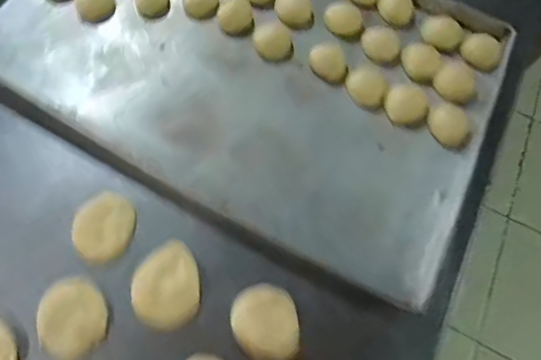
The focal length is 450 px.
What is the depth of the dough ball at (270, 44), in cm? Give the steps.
Edge pixels: (273, 21), (272, 62)
Physical size ≈ 6.0 cm
Apparent size = √((273 - 272)² + (62 - 21)²) = 41 px
Depth = focal length × physical size / apparent size = 450 × 6.0 / 41 = 65.9 cm
